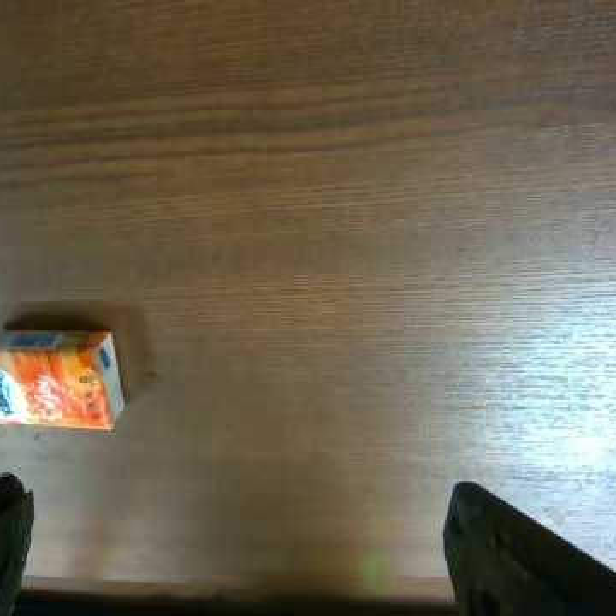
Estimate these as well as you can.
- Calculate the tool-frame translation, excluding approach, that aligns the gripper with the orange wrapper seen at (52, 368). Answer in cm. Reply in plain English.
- Move 10.1 centimetres to the left and 8.6 centimetres down.
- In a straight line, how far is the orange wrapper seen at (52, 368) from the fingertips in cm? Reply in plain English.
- 23.2 centimetres from the fingertips.
